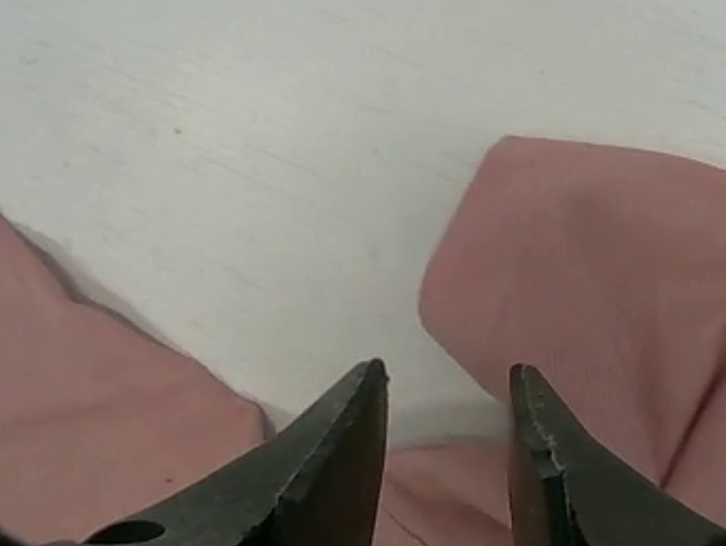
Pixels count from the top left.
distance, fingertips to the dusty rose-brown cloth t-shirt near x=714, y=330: 122mm.
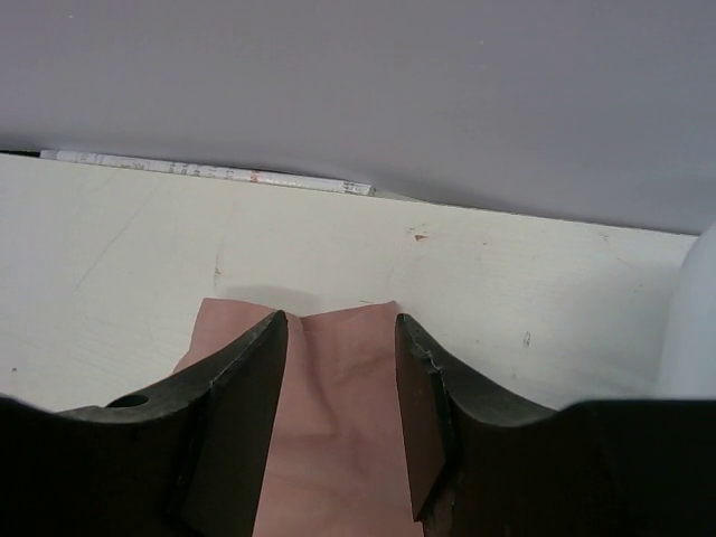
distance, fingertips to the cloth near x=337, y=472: 115mm.
